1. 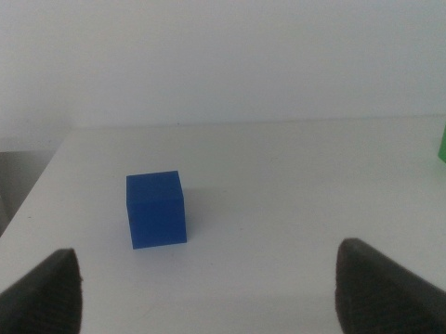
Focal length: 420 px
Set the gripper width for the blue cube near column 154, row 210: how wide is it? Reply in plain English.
Maybe 5 centimeters.
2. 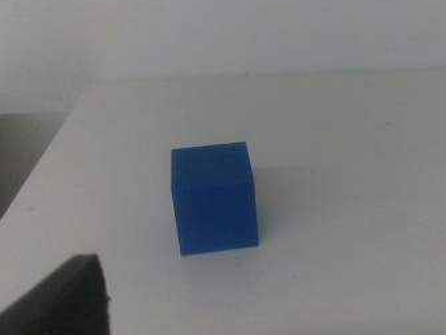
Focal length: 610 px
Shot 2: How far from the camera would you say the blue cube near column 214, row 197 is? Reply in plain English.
It's about 36 centimeters away.
